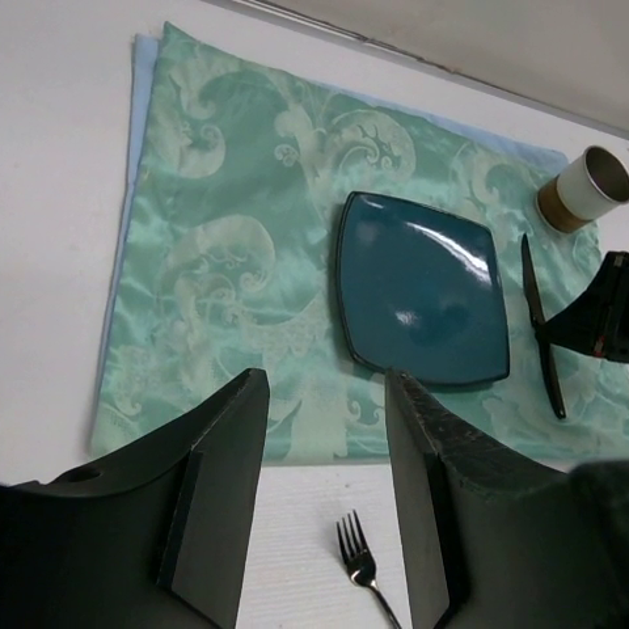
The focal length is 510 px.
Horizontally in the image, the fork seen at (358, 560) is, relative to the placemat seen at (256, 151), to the right.
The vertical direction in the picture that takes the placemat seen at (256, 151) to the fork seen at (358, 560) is down.
